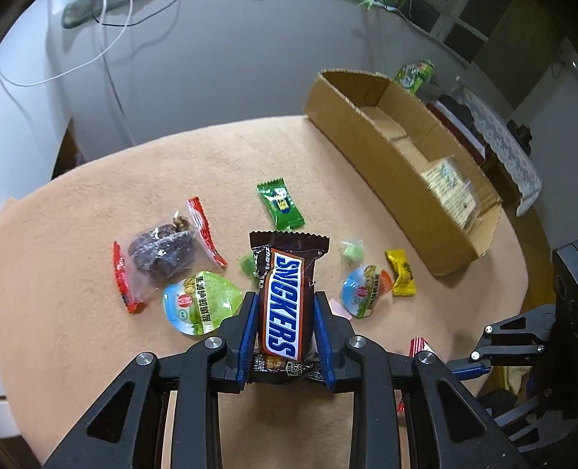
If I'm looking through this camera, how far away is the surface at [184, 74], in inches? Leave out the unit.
17.4
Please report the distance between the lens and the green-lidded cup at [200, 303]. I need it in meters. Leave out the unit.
0.130
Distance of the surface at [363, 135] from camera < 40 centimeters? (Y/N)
Y
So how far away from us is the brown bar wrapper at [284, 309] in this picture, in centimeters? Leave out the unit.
10.5
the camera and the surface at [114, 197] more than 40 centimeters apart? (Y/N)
N
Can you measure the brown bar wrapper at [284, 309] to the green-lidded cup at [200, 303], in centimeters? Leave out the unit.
5.9
